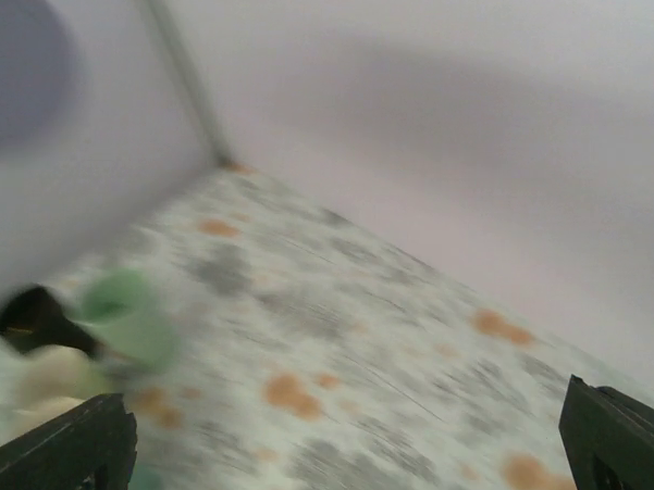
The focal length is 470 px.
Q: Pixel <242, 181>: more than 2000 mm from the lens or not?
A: No.
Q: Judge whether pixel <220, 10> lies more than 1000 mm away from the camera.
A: No.
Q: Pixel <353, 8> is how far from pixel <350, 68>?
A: 72 mm.
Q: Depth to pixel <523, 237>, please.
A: 480 mm.
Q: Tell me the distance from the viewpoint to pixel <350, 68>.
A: 532 mm.
